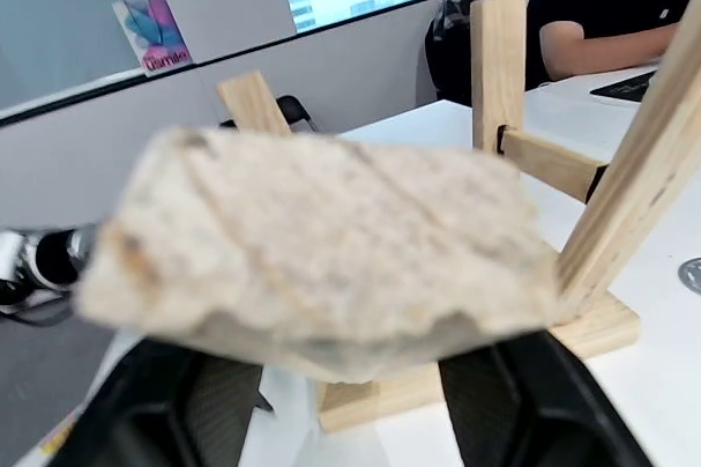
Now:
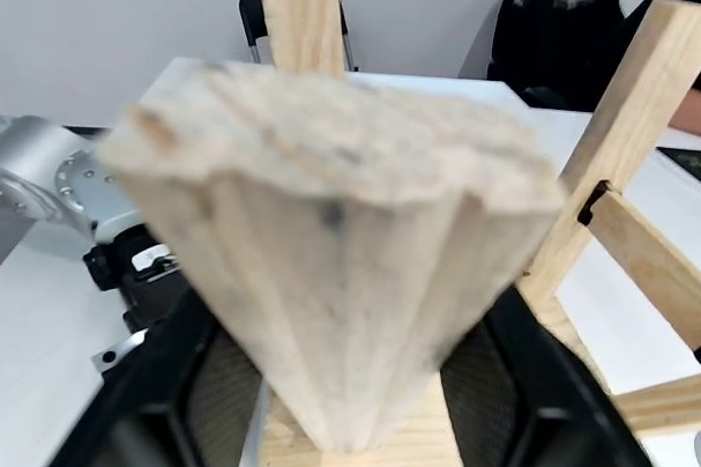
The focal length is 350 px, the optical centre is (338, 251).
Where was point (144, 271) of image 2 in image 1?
hidden
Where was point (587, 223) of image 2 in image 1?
[501, 151]
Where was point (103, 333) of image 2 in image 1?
hidden
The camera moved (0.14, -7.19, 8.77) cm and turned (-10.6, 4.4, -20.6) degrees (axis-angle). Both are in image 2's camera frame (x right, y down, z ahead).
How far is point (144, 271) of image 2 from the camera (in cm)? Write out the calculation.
In image 1: hidden, so can't triangulate
Depth: about 20.2 cm
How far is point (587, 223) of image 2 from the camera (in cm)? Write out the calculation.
In image 1: (501, 151)
Lens distortion: small
With the camera's turn undone = (501, 151) rotated by (10.6, -4.4, 20.6) degrees = (514, 145)
Parallax in y = 145 - 223 = -78 px
Pixels from centre = 145 - 251 = -106 px
Depth = (focal length * move down - pixels from centre * move ahead) / parallax = (350 * (-7.19) - (-106) * 8.77) / (-78) = (-2516.5 - (-929.62)) / (-78) = -1586.88 / (-78) = 20.3 cm
